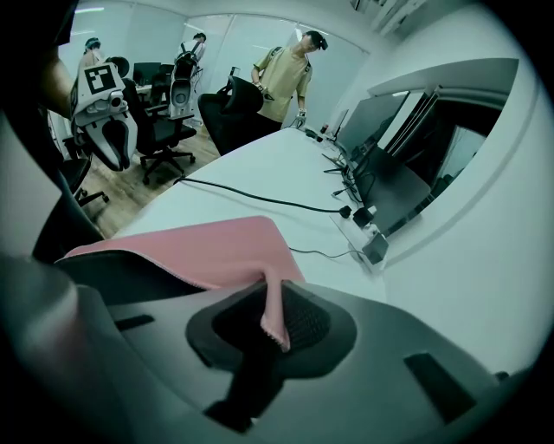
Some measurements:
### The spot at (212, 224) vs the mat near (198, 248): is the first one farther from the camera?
Yes.

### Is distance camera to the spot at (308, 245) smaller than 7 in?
No.

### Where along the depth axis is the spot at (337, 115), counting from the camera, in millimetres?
1724 mm.

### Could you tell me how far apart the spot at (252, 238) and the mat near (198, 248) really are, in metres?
0.095 m.

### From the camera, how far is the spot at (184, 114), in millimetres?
838 mm.

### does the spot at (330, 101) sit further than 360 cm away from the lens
No.

